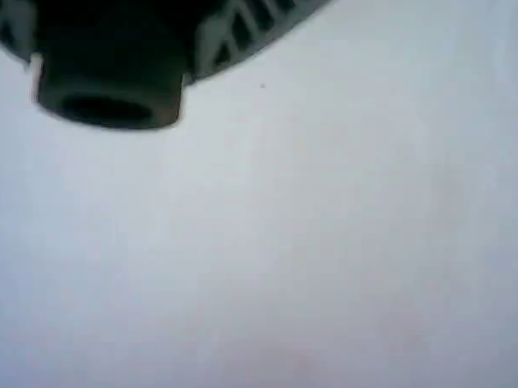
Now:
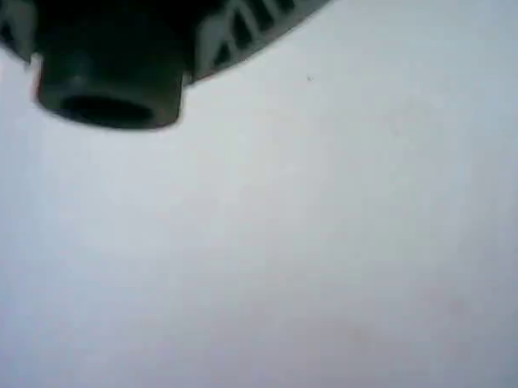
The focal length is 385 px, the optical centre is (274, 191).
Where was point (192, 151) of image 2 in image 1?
[220, 131]
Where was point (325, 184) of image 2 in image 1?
[360, 182]
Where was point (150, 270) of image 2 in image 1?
[168, 250]
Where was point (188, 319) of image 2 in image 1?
[204, 301]
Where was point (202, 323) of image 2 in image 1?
[218, 306]
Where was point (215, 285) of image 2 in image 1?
[234, 272]
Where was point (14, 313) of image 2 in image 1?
[25, 279]
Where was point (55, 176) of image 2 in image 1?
[69, 143]
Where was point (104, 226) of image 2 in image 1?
[122, 202]
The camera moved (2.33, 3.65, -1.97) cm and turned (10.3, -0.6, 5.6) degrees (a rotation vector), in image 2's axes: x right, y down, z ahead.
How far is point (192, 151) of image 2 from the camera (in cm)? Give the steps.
Same point in image 1: (220, 131)
Lens distortion: small
Corrected for the turn = (220, 131) rotated by (-10.3, 0.6, -5.6) degrees = (222, 206)
Disparity in y = 206 - 151 = 55 px
Pixels from centre = 206 - 191 = 15 px
Depth = (focal length · move down - pixels from centre · move ahead) / disparity = (385 · 3.65 - 15 · (-1.97)) / 55 = (1405.25 - (-29.55)) / 55 = 1434.8 / 55 = 26.1 cm
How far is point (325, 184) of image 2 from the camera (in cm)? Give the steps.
Same point in image 1: (360, 182)
Lens distortion: small
Corrected for the turn = (360, 182) rotated by (-10.3, 0.6, -5.6) degrees = (367, 243)
Disparity in y = 243 - 184 = 59 px
Pixels from centre = 243 - 191 = 52 px
Depth = (focal length · move down - pixels from centre · move ahead) / disparity = (385 · 3.65 - 52 · (-1.97)) / 59 = (1405.25 - (-102.44)) / 59 = 1507.69 / 59 = 25.6 cm
